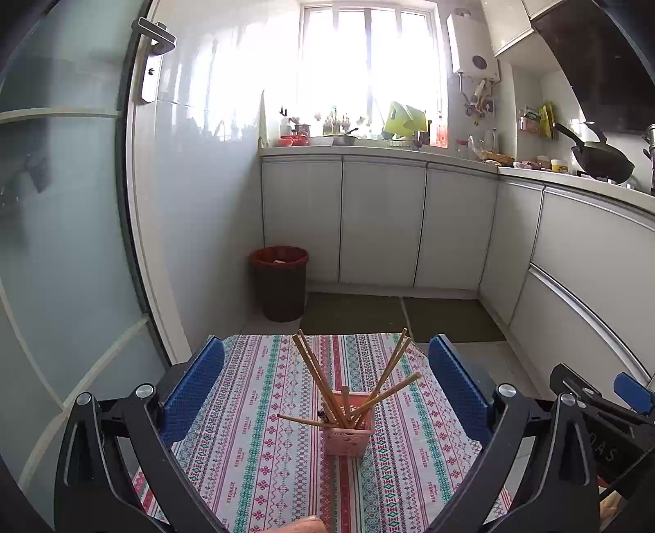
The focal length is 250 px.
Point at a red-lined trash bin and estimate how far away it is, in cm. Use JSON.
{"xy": [281, 267], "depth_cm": 101.9}
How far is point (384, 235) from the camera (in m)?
1.189
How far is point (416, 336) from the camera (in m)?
1.031
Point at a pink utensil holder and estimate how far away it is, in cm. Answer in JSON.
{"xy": [351, 443], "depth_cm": 30.4}
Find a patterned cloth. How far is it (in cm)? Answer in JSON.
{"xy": [262, 470], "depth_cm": 29.4}
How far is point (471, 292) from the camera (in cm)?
124.7
